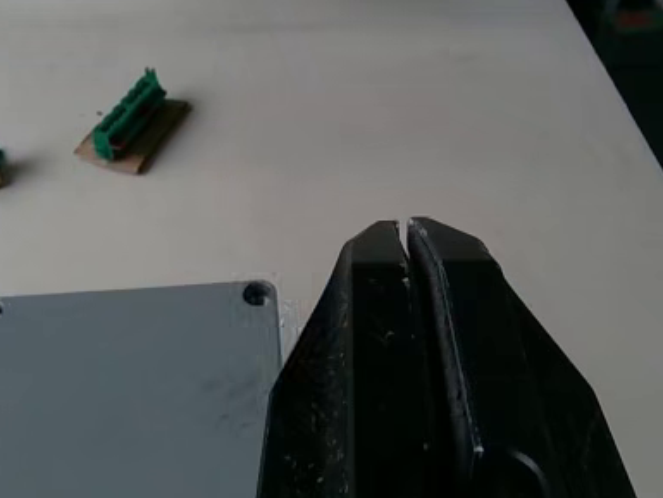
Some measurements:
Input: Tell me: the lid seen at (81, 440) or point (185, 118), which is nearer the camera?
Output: The lid seen at (81, 440)
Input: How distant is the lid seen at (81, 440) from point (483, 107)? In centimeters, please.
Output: 23.9 cm
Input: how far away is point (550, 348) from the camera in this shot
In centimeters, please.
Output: 7.0 cm
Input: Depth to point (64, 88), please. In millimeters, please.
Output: 319 mm
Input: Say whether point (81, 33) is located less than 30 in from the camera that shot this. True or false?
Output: True
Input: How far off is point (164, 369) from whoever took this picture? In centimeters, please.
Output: 16.5 cm
